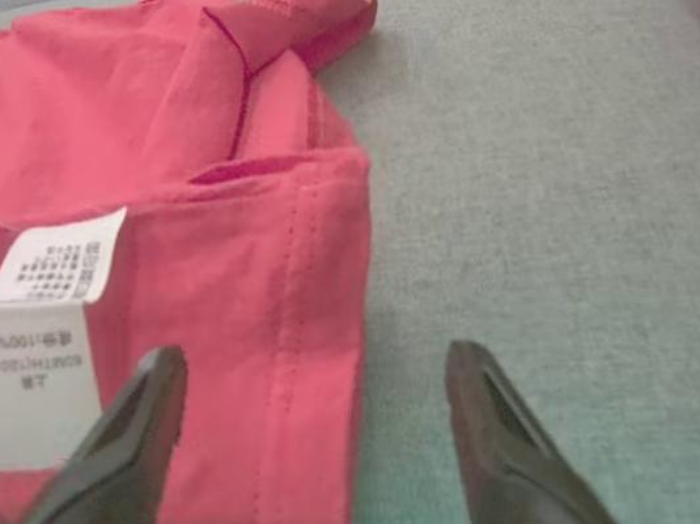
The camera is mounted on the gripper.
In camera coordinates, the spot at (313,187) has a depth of 13 cm.
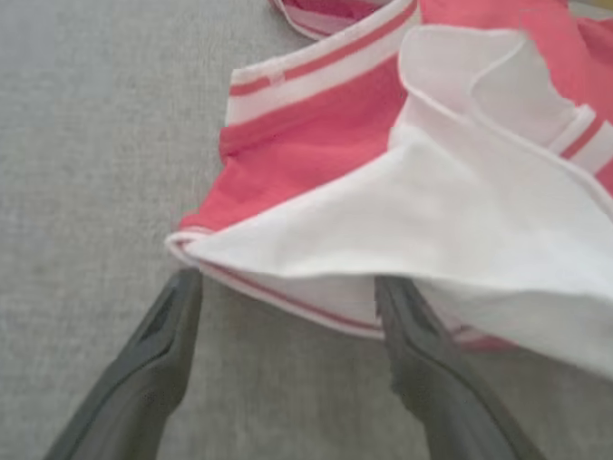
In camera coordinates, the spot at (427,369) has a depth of 8 cm.
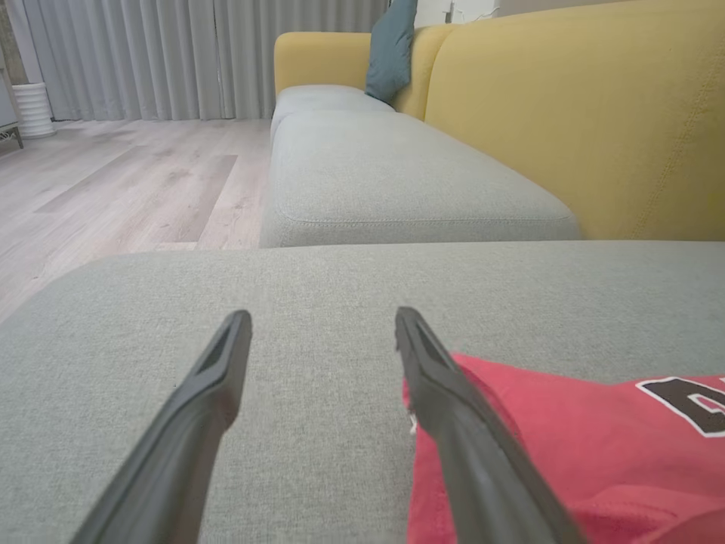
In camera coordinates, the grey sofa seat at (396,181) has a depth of 70 cm.
